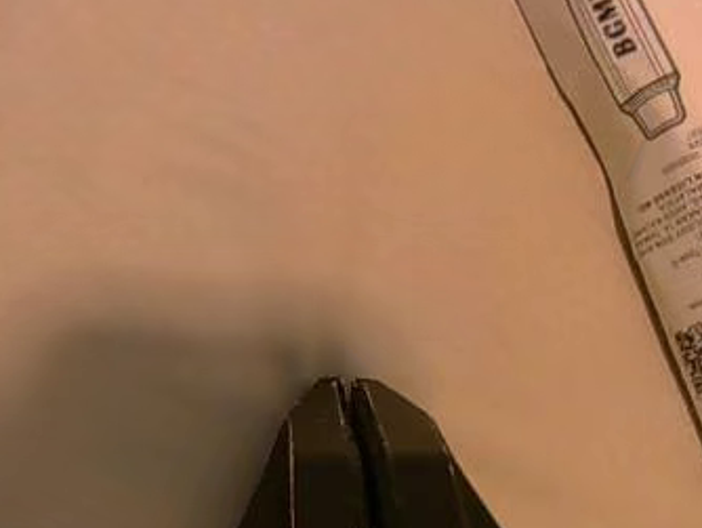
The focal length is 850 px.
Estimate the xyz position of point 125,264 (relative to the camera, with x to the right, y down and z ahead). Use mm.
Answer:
(-28, 0, 104)

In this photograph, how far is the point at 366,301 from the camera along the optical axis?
0.112 metres

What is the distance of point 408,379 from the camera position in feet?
0.362

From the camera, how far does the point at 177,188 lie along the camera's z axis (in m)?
0.109

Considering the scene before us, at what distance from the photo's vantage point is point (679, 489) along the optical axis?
0.116 m

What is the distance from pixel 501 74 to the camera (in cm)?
13.3

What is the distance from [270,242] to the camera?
4.36 inches

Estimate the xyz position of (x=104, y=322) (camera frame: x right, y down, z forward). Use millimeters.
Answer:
(-30, 7, 101)

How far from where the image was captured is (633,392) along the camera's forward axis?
0.392ft

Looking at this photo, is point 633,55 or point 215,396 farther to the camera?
point 633,55

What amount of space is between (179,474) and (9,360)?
0.079ft

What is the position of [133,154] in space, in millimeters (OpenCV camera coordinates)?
(-28, -14, 109)

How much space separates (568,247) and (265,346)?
48mm

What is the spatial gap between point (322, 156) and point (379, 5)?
0.092 feet

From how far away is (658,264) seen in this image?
123 millimetres

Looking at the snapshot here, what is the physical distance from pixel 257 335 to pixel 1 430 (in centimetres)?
3.3

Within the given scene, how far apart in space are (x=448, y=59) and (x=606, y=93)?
0.93 inches

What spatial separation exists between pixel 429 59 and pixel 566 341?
4.6 centimetres

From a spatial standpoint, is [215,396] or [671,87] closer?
[215,396]

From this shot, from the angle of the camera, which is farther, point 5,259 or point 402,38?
point 402,38

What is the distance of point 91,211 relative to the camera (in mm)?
105
